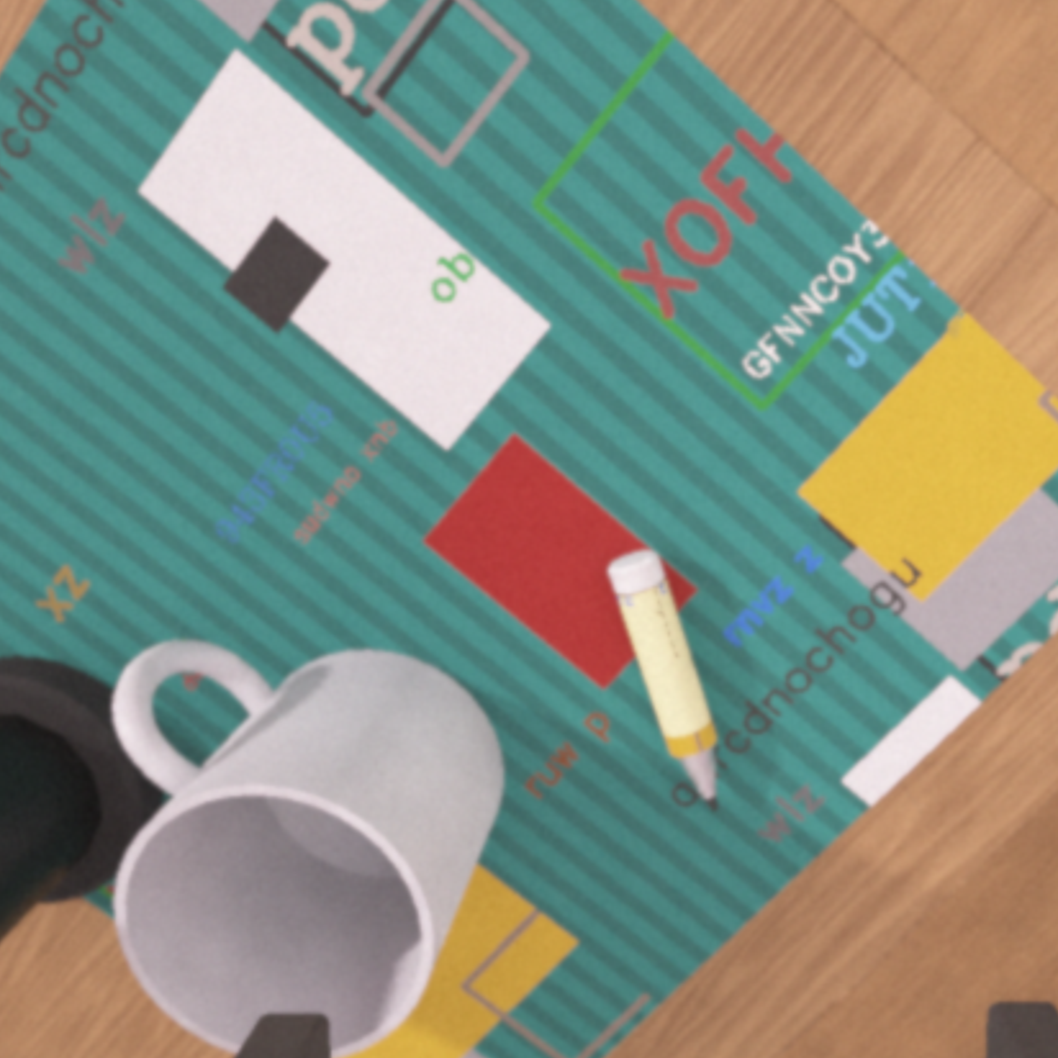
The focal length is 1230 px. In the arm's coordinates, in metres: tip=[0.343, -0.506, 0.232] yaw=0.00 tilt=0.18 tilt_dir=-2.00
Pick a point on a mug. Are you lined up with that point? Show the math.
Mug: pixel (291, 869)
Going straight down, the gripper lands at: (717, 528)
Error right in the image ~ -0.148 m
Error up in the image ~ -0.123 m
Image right, in the arm's axes = (cos(yaw), sin(yaw)) = (cos(0.00), sin(0.00)) = (1.000, 0.000)
Image up, in the arm's axes = (-sin(yaw), cos(yaw)) = (0.000, 1.000)
Move = error right * image right + error up * image up = -0.148 * (1.000, 0.000) + (-0.123) * (0.000, 1.000) = (-0.148, -0.123) m
Target = tip + move = (0.343, -0.506) + (-0.148, -0.123) = (0.195, -0.629) m
Length of the move = sqrt((-0.148)**2 + (-0.123)**2) = 0.192 m
Lined up (within 0.02 m)? 0.192 >= 0.02, so no
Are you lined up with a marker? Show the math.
Marker: pixel (666, 666)
Going straight down, the gripper lands at: (717, 528)
Error right in the image ~ -0.016 m
Error up in the image ~ -0.043 m
Image right, in the arm's axes = (cos(yaw), sin(yaw)) = (cos(0.00), sin(0.00)) = (1.000, 0.000)
Image up, in the arm's axes = (-sin(yaw), cos(yaw)) = (0.000, 1.000)
Move = error right * image right + error up * image up = -0.016 * (1.000, 0.000) + (-0.043) * (0.000, 1.000) = (-0.016, -0.043) m
Target = tip + move = (0.343, -0.506) + (-0.016, -0.043) = (0.327, -0.549) m
Length of the move = sqrt((-0.016)**2 + (-0.043)**2) = 0.046 m
Lined up (within 0.02 m)? 0.046 >= 0.02, so no
